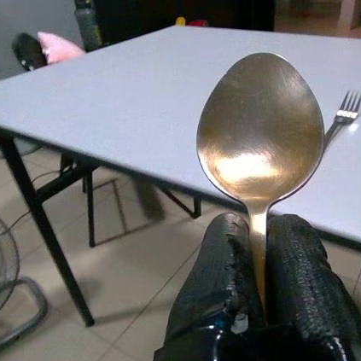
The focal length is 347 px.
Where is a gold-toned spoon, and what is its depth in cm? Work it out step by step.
Location: (260, 136)
Edge pixels: (197, 155), (295, 191)
Size in the image = √((295 − 197)² + (191 − 155)²) = 104 px
Actual size ≈ 3.5 cm
Depth = focal length × actual size ÷ size in the image = 347 × 3.5 ÷ 104 = 11.7 cm
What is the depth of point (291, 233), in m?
0.084
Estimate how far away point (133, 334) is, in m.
0.864
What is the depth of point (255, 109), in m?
0.117
